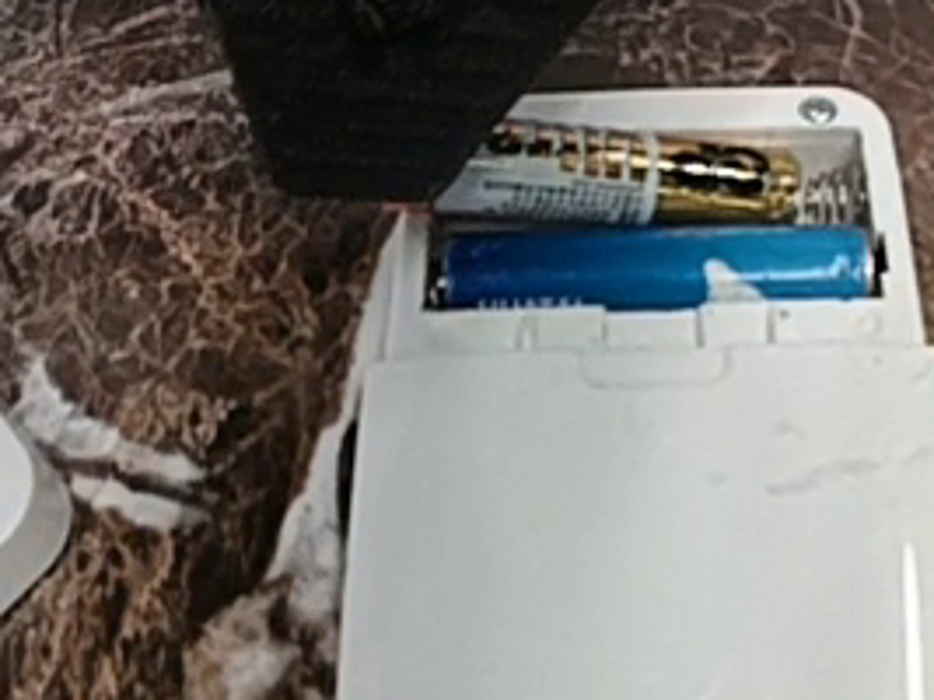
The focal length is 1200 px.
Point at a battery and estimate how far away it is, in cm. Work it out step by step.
Location: (823, 260)
Edge pixels: (442, 269), (872, 269)
Size in the image = 872 - 442 = 430 px
True size ≈ 4.2 cm
Depth = focal length · true size / size in the image = 1200 · 4.2 / 430 = 11.7 cm
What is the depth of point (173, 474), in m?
0.124
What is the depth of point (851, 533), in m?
0.100
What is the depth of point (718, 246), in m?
0.116
